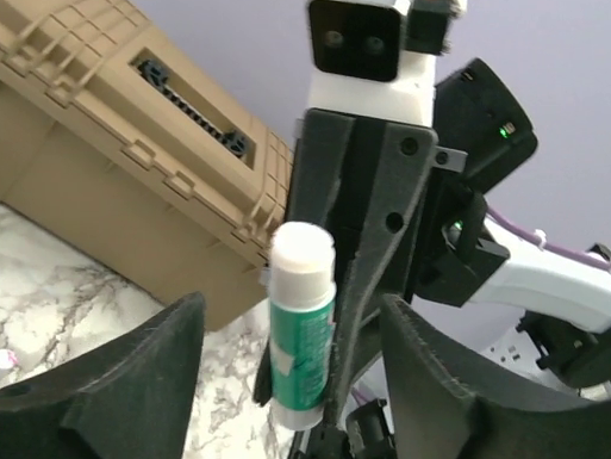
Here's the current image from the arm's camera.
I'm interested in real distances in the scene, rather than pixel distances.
Prompt: Please estimate how far point [79, 252] lies from point [60, 16].
Response: 26.7 cm

Prompt: Between point [60, 16] and point [79, 252], which is further from where the shot was taken?
Response: Point [79, 252]

Prompt: Depth of point [294, 346] from the viewer?
Response: 14.0 cm

Prompt: In terms of distance from the camera, does point [172, 457] exceed point [505, 12]? (yes/no)
Response: No

Prompt: Need depth of point [159, 445] from the camera.
Response: 10.0 cm

